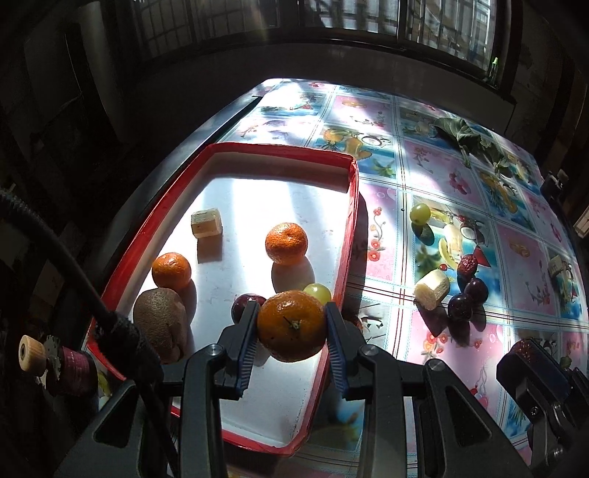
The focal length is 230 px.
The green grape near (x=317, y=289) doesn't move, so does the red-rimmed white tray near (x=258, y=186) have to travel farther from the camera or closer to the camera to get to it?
closer

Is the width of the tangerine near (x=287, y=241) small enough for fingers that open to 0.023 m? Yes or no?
no

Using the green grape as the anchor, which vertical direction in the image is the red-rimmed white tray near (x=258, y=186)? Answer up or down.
up

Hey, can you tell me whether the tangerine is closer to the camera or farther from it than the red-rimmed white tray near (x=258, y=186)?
closer

